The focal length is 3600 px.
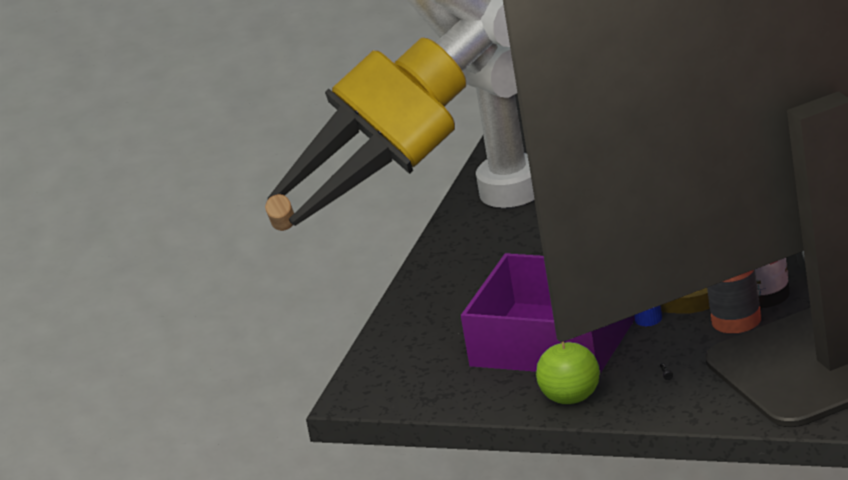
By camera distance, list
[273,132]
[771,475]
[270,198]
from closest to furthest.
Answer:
1. [270,198]
2. [771,475]
3. [273,132]

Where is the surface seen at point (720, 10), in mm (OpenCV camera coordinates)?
(265, -205, 3219)

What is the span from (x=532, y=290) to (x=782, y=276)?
25.3 cm

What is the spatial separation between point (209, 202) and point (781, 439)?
2686mm

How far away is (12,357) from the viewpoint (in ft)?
18.268

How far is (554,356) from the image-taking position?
341.7 cm

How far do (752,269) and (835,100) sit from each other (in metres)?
0.179

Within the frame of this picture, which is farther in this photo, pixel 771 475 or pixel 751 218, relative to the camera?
pixel 771 475

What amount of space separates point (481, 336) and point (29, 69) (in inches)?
121.72

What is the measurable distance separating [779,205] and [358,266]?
7.738ft

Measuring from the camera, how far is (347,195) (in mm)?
5862

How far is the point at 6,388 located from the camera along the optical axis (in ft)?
18.004

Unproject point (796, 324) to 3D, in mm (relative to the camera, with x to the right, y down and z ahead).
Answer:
(361, 82, 3483)

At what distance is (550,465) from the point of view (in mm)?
5062

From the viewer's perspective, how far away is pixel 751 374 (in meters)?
3.416

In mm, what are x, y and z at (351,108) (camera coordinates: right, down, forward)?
(-73, -133, 3640)

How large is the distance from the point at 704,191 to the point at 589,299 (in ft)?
0.475

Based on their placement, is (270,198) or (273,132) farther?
(273,132)

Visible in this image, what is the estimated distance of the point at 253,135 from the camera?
6105mm

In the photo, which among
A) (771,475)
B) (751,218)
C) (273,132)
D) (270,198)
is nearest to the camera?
(751,218)

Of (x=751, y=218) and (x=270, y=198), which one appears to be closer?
(x=751, y=218)

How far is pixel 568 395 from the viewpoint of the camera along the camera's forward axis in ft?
11.201

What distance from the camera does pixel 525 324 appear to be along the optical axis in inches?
136.89
